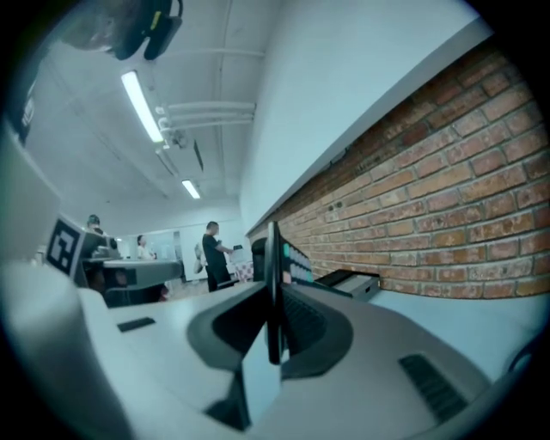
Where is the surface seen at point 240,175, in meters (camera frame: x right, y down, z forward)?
(-1.032, -1.259, 3.475)

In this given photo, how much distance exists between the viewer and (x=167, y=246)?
3.969 meters

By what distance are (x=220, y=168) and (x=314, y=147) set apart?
3325 millimetres

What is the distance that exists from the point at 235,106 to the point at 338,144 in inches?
61.48

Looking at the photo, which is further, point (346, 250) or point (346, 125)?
point (346, 250)

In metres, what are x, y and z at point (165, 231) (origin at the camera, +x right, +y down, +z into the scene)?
(-4.242, 0.451, 3.994)

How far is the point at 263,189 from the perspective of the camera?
1477mm

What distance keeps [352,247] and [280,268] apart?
24.57 inches

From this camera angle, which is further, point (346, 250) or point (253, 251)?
point (253, 251)

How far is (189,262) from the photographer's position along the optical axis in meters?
3.908

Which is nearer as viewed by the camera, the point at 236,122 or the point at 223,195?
the point at 236,122

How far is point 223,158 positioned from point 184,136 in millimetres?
993

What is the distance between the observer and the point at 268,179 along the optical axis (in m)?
1.248

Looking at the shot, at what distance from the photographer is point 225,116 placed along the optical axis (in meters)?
1.365

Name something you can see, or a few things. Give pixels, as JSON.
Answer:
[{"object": "brick wall", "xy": [447, 189]}]

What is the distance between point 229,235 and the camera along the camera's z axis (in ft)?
14.721

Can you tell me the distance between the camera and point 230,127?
6.141ft

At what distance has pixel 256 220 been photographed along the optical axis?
2117 mm
